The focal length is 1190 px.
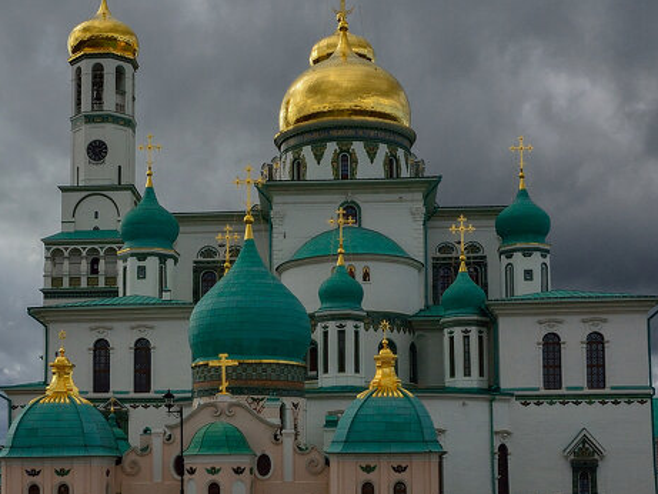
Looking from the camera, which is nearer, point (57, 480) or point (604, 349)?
point (57, 480)

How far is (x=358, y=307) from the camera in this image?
169ft

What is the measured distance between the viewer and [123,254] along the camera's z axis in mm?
58814

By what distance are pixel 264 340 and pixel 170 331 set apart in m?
12.4

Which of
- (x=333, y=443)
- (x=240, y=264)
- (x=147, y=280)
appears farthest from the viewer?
(x=147, y=280)

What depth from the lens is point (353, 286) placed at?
169 feet

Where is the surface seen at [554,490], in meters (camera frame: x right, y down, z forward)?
(9.77, 10.55, 51.18)

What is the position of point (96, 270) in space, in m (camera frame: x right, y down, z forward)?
(-12.96, 1.33, 65.86)

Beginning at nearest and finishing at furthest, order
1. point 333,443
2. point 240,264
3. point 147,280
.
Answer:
point 333,443 → point 240,264 → point 147,280

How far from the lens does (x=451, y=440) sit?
169 feet

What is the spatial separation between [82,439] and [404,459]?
35.0 feet

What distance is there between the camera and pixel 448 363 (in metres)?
52.9

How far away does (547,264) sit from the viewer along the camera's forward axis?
56990 millimetres

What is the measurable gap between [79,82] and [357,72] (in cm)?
1781

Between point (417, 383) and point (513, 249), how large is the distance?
7.93 metres

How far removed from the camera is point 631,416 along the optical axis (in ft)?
170

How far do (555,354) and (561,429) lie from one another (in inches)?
133

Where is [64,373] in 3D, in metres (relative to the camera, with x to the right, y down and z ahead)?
(-9.32, 4.46, 41.49)

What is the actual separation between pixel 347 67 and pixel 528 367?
1837cm

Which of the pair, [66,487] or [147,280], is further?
[147,280]

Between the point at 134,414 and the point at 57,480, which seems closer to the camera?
the point at 57,480

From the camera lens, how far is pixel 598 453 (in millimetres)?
51580

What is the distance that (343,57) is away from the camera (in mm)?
62406
